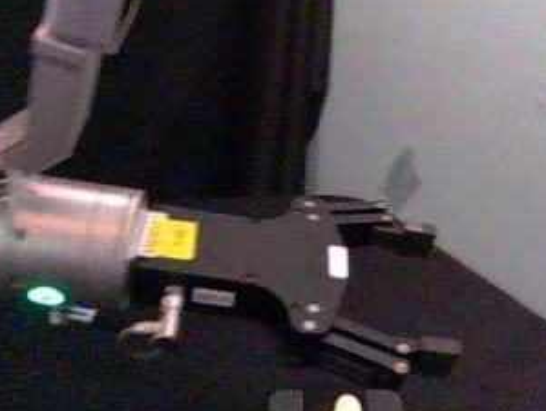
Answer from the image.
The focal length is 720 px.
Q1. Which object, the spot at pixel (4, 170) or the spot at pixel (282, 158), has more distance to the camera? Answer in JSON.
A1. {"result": "spot at pixel (282, 158)"}

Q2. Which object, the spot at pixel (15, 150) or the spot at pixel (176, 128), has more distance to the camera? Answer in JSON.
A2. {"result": "spot at pixel (176, 128)"}

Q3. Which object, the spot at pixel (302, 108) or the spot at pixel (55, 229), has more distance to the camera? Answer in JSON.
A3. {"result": "spot at pixel (302, 108)"}

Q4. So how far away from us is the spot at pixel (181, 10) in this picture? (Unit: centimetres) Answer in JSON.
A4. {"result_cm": 92.6}

